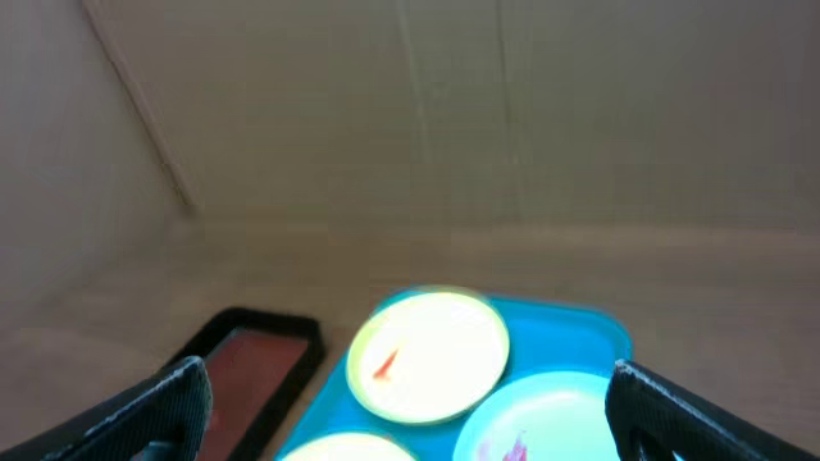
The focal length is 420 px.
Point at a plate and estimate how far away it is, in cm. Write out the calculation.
Location: (431, 345)
Opposite edges: (354, 393), (501, 320)
Apparent size = sqrt((501 - 354)^2 + (393 - 320)^2) = 164 px
Actual size ≈ 18.1 cm
Distance from the camera = focal length * actual size / apparent size = 420 * 18.1 / 164 = 46.4 cm
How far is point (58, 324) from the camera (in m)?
0.76
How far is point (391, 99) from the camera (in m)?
0.66
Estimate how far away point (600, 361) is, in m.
0.42
